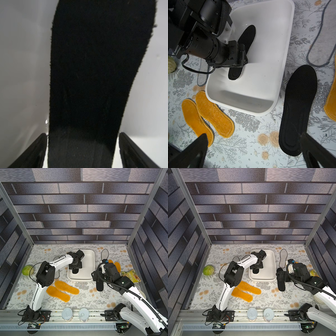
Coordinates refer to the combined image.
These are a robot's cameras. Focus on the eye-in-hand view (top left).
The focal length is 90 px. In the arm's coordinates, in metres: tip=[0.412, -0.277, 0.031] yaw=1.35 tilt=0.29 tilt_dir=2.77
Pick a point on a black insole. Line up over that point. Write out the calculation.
Black insole: at (91, 72)
Spot straight below the gripper: (81, 136)
Gap right in the image ≈ 0.008 m
Gap up in the image ≈ 0.060 m
Image right, in the arm's axes = (cos(yaw), sin(yaw)) = (cos(1.35), sin(1.35)) = (0.219, 0.976)
Image up, in the arm's axes = (-sin(yaw), cos(yaw)) = (-0.976, 0.219)
Move = gap right × image right + gap up × image up = 0.008 × (0.219, 0.976) + 0.060 × (-0.976, 0.219) = (-0.057, 0.021) m
New position = tip + move = (0.412, -0.277) + (-0.057, 0.021) = (0.355, -0.256) m
Length of the move = √((-0.057)² + 0.021²) = 0.061 m
Lined up before moving (within 0.02 m)? 0.061 ≥ 0.02, so no
